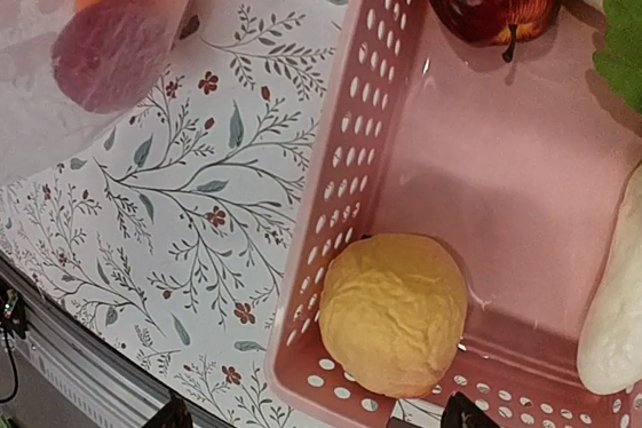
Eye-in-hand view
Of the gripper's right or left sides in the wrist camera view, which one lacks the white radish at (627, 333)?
left
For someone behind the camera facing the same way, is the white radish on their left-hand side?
no
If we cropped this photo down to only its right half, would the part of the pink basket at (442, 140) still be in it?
yes
